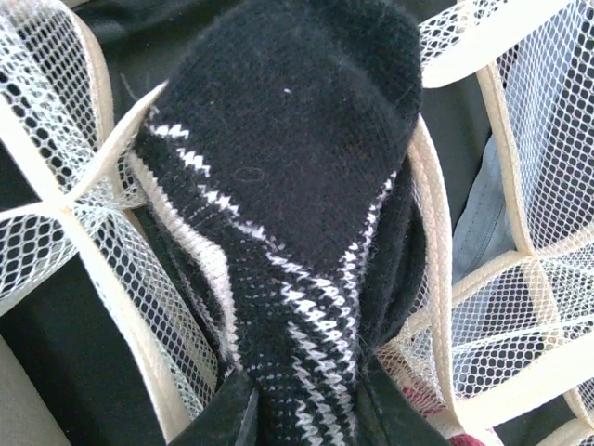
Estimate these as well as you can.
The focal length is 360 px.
> So how far is the spot at pixel (276, 373) from the black striped sock seen at (297, 158), in m? Just the number.
0.038
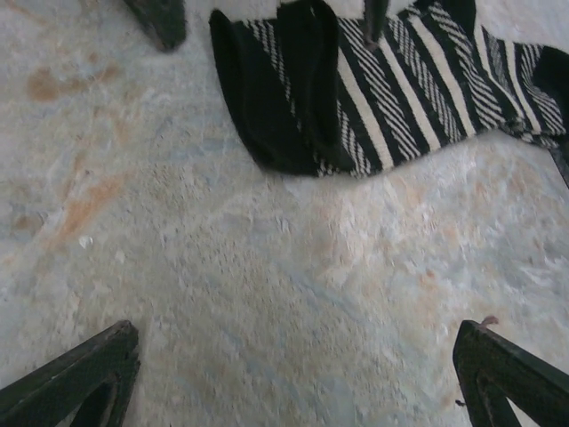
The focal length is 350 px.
> So how far is the spot at pixel (485, 334) from the sock seen at (373, 89), in m? Just the number.
0.135
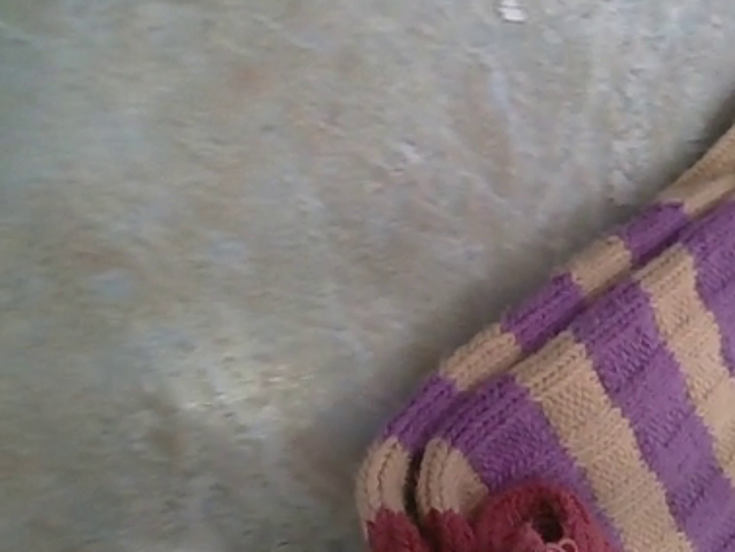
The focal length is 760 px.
> So how far is the spot at pixel (121, 94) from the table seen at (137, 172), in m? Just the number.
0.007
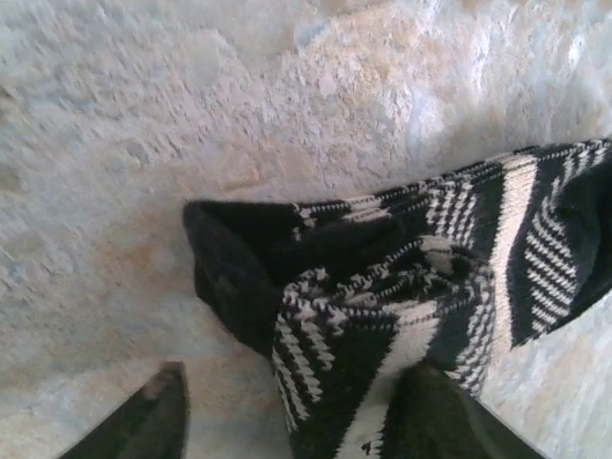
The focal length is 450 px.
> So how far is the spot at pixel (441, 428) from the spot at pixel (153, 125), in m? Just the number.
0.077
